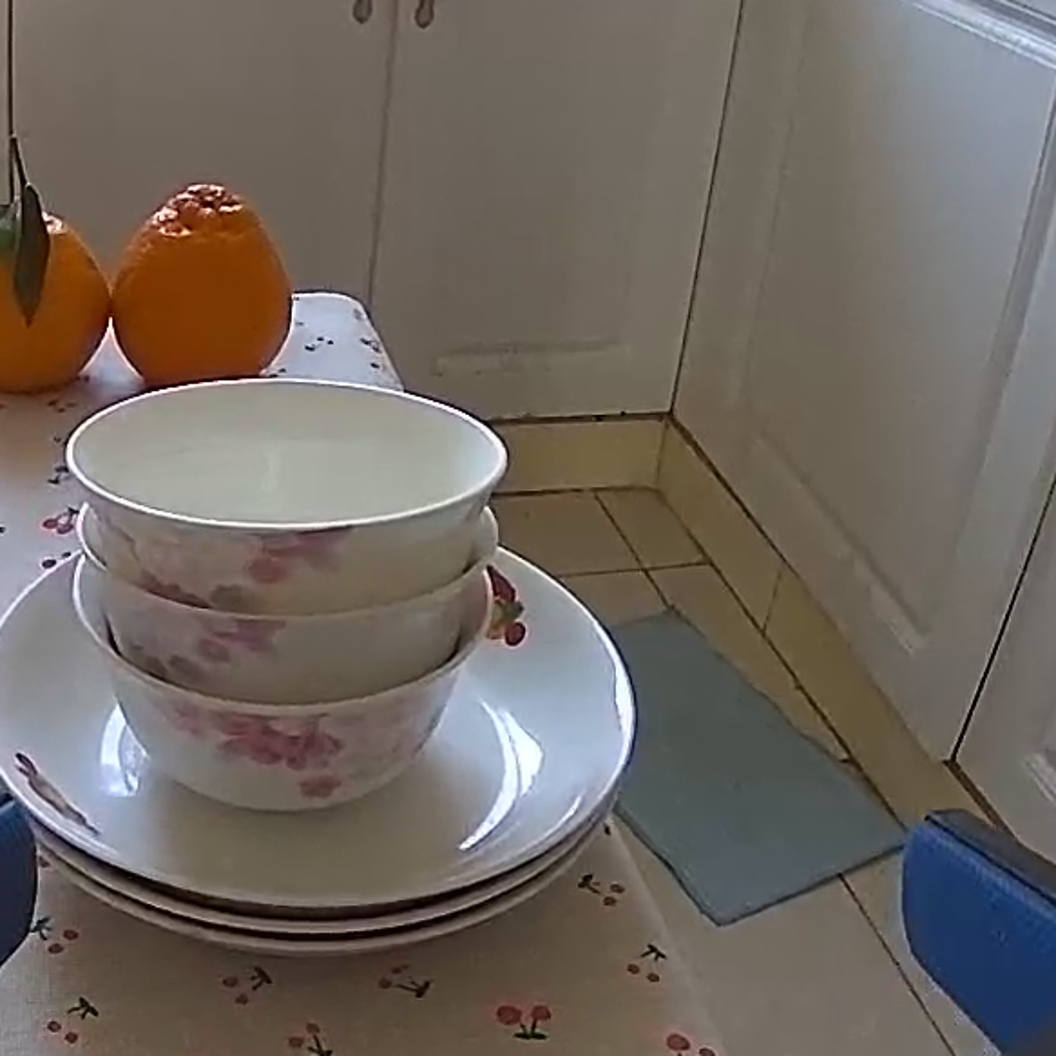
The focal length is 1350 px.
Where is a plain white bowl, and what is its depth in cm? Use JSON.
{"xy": [374, 462], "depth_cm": 36.7}
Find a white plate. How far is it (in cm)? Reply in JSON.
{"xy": [524, 758], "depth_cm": 38.5}
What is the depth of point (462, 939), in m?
0.349
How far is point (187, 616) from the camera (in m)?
0.303
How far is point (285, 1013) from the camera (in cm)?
32.1
